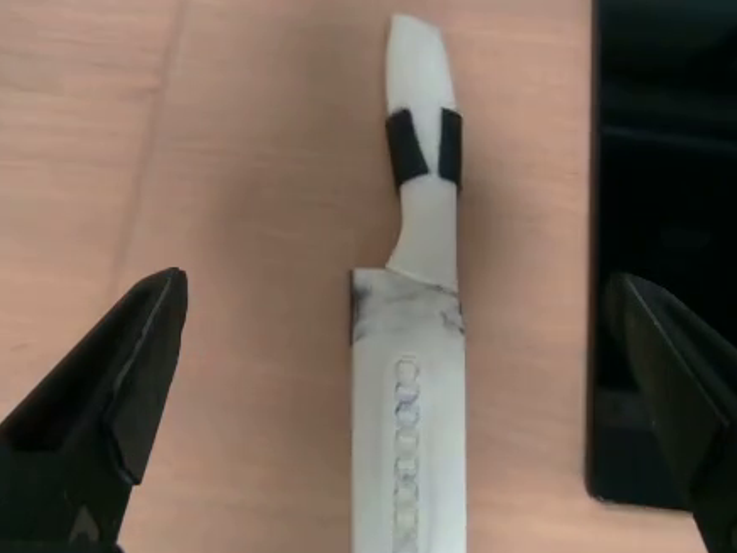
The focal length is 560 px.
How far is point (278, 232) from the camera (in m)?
0.250
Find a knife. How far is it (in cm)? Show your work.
Pixel: (408, 388)
Edges: (352, 303), (458, 303)
Apparent size = 458 − 352 = 106 px
Actual size ≈ 4.5 cm
Distance from the camera = focal length × actual size ÷ apparent size = 560 × 4.5 ÷ 106 = 23.8 cm
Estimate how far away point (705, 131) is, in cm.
26.9
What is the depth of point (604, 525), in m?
0.225
